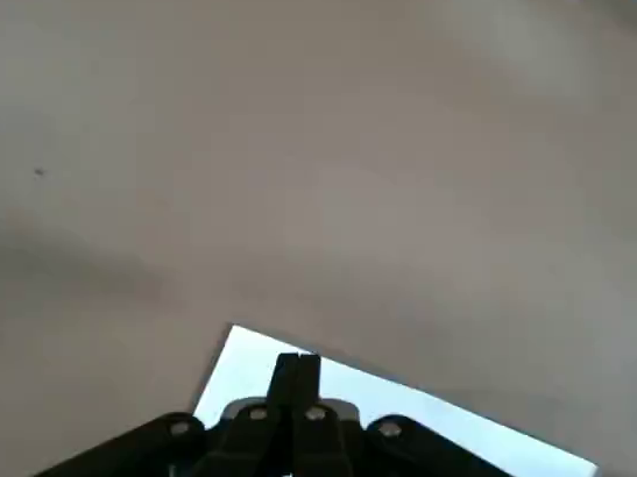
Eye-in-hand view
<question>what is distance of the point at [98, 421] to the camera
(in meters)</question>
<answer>about 0.262 m</answer>
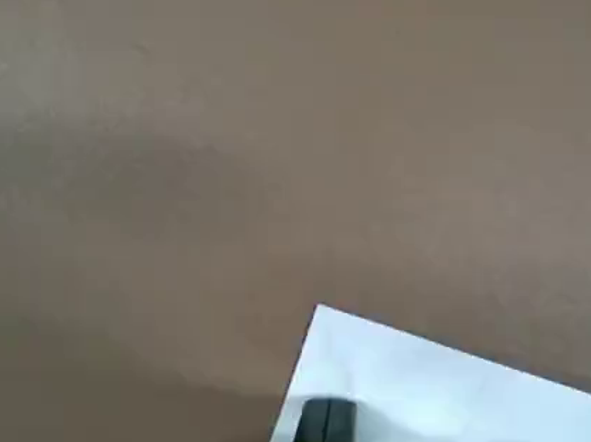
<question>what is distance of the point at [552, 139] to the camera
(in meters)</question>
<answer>about 0.155 m</answer>
